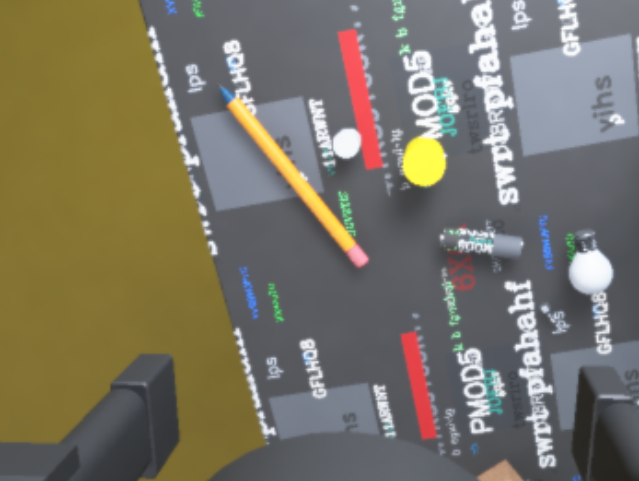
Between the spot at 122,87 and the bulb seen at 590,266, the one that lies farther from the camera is the spot at 122,87.
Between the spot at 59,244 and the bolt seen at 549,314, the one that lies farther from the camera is the spot at 59,244.
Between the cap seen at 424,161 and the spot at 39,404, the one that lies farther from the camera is the spot at 39,404.
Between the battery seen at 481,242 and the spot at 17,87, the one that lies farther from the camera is the spot at 17,87.
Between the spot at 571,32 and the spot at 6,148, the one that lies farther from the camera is the spot at 6,148.
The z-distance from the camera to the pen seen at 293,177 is 15 in.
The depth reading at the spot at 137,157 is 45 in.
